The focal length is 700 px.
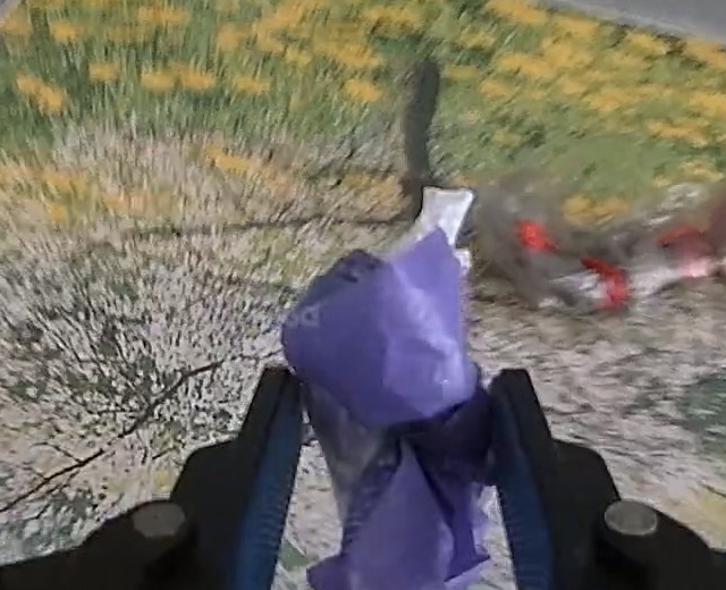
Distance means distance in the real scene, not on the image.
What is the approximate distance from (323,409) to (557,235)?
15.6cm

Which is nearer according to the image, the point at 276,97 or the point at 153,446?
the point at 153,446

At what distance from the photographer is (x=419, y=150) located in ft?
0.938

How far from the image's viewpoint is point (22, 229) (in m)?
0.229

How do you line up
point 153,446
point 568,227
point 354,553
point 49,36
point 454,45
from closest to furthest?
point 354,553 → point 153,446 → point 568,227 → point 49,36 → point 454,45

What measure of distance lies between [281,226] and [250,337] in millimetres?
48

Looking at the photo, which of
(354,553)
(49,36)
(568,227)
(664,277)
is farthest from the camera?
(49,36)

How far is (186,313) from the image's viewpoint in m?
0.224

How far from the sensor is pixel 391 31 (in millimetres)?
335

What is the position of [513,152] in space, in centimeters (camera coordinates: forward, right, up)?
(29.5, 6.6, 6.1)

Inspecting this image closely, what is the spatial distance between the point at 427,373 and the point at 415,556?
0.096 feet

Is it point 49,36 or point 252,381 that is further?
point 49,36

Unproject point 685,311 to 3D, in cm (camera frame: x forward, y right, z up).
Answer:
(25.7, 12.8, -0.9)

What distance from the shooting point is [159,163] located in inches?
10.15

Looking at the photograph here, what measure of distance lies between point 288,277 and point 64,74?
145 mm

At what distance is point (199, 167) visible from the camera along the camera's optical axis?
10.26 inches

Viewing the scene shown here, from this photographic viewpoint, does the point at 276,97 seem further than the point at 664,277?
Yes

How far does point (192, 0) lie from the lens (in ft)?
1.062

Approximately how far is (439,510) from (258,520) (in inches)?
1.28

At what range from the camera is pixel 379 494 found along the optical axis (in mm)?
108

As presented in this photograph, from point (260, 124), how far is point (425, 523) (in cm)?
21.0

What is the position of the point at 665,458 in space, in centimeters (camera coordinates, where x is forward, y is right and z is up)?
(21.8, 10.2, -5.8)

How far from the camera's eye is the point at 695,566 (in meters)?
0.070
